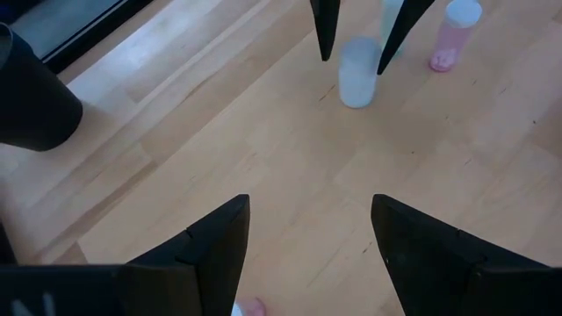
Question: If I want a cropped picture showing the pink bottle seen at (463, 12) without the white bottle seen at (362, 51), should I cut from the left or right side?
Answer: Left.

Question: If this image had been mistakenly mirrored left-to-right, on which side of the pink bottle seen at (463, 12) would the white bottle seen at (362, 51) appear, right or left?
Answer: Right.

